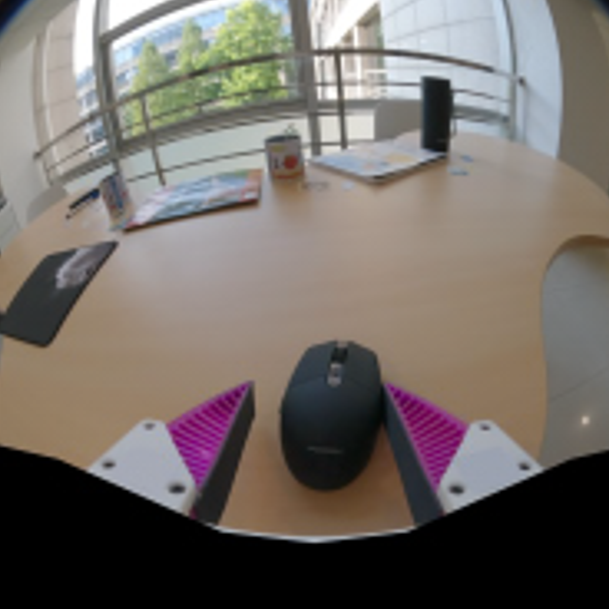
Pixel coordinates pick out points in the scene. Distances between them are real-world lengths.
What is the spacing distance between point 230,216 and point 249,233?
0.238 feet

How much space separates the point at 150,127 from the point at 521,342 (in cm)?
218.5

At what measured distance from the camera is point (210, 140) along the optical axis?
1624mm

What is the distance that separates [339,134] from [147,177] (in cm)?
142.6

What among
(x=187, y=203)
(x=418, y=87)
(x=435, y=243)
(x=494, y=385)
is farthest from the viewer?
(x=418, y=87)

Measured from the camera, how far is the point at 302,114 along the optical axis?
155.0cm

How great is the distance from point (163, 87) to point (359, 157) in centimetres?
168.8

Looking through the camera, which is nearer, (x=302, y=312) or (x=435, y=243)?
(x=302, y=312)

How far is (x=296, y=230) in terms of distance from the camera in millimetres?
384

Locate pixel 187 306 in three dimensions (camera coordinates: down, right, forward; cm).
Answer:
(0.3, -12.8, 29.7)

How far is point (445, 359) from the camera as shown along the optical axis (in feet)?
0.711

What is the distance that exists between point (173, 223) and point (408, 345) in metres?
0.423

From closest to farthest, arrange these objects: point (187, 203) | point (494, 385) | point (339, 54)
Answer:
point (494, 385) < point (187, 203) < point (339, 54)

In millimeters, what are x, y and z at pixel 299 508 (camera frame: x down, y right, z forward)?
(131, -5, 151)

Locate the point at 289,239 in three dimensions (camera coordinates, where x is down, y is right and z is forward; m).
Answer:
(-0.083, -0.020, 0.368)

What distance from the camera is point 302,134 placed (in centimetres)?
163.7

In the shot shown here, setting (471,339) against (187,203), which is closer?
(471,339)

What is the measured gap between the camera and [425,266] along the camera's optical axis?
0.301 m

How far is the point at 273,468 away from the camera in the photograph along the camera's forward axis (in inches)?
6.80

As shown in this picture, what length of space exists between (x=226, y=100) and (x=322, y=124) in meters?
0.655

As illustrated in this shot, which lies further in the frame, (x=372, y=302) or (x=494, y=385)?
(x=372, y=302)

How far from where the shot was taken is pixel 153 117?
147.6cm

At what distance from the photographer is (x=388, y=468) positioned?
163 millimetres
